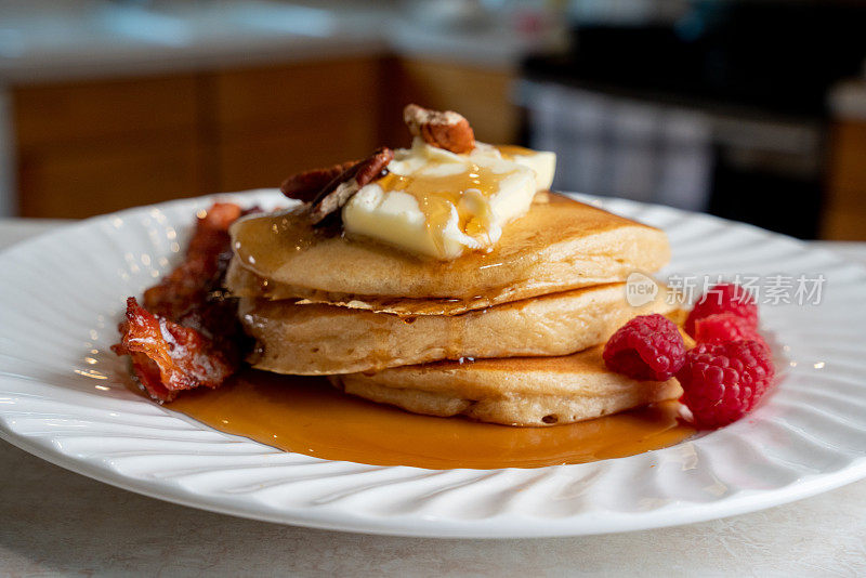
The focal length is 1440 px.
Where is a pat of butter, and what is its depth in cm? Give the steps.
Pixel: (448, 198)
Endpoints: (344, 222), (552, 176)
Span in pixels = sqrt((552 - 344)^2 + (222 - 176)^2) = 213 px
Actual span: about 5.0 cm
Distance = focal length * actual span / span in pixels = 1440 * 5.0 / 213 = 33.8 cm
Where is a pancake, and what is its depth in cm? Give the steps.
Pixel: (470, 276)
Endpoints: (230, 270), (668, 250)
Span in pixels = sqrt((668 - 230)^2 + (270 - 250)^2) = 438 px
Actual span: about 10.4 cm
Distance = focal length * actual span / span in pixels = 1440 * 10.4 / 438 = 34.2 cm
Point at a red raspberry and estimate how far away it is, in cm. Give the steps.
Pixel: (724, 380)
Endpoints: (687, 406), (769, 349)
Span in pixels = sqrt((769 - 687)^2 + (406 - 349)^2) = 100 px
Actual span: about 2.3 cm
Distance = focal length * actual span / span in pixels = 1440 * 2.3 / 100 = 33.1 cm
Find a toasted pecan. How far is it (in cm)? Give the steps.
Pixel: (349, 184)
Endpoints: (310, 217), (392, 150)
Span in pixels = sqrt((392 - 310)^2 + (217 - 150)^2) = 106 px
Actual span: about 2.6 cm
Distance = focal length * actual span / span in pixels = 1440 * 2.6 / 106 = 35.3 cm
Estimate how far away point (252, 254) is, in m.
0.354
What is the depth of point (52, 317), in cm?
37.4
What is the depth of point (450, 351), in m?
0.340
